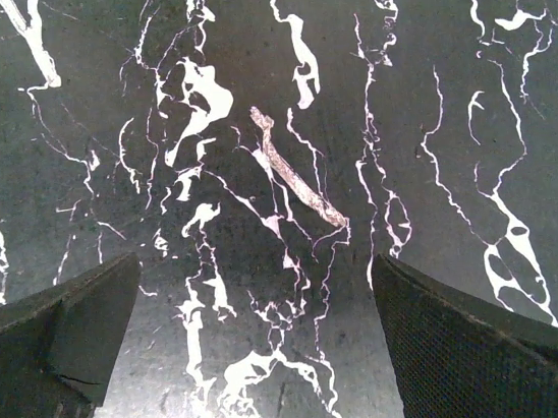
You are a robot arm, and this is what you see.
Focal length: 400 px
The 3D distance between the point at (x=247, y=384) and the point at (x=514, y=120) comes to 18cm.
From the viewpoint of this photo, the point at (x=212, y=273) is 19cm away.
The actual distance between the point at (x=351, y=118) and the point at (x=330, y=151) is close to 2cm.
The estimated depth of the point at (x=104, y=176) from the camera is 20cm.
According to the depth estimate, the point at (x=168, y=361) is 19cm from the camera.
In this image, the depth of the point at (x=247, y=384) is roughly 19cm.
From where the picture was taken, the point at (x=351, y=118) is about 20cm away.
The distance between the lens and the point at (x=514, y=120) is 20cm.
